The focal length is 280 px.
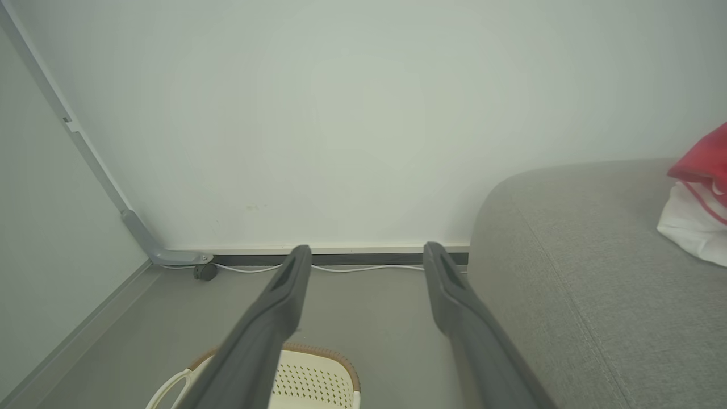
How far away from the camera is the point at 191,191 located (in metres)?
0.796

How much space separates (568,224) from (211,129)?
74.4cm

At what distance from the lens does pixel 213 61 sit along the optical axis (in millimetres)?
582

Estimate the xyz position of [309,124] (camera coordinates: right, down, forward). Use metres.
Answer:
(-0.116, -0.237, 0.636)

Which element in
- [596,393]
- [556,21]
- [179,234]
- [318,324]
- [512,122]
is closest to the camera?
[596,393]

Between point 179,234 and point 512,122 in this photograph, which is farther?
point 179,234

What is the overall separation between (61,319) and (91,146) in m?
0.454

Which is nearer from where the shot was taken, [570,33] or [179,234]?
[570,33]

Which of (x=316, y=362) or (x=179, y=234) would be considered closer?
(x=316, y=362)

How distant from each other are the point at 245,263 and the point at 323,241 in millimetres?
294

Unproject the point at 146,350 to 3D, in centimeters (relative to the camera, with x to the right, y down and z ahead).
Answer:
(-55.1, 31.8, 70.2)

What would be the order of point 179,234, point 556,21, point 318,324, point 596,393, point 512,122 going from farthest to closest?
point 179,234 → point 318,324 → point 512,122 → point 556,21 → point 596,393

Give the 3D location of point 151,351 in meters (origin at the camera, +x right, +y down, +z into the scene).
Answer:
(-0.533, 0.318, 0.697)

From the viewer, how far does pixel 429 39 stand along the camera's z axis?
0.510 m

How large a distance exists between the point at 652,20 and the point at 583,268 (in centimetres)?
51.3

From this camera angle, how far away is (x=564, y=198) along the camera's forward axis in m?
0.372

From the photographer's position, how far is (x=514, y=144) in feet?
1.968

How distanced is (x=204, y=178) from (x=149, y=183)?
0.184 meters

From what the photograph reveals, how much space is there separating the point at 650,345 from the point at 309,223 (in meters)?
0.724

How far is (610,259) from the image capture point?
266mm

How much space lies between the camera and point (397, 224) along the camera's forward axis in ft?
2.538

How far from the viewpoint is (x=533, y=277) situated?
317mm

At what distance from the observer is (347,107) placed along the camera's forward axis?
0.602m
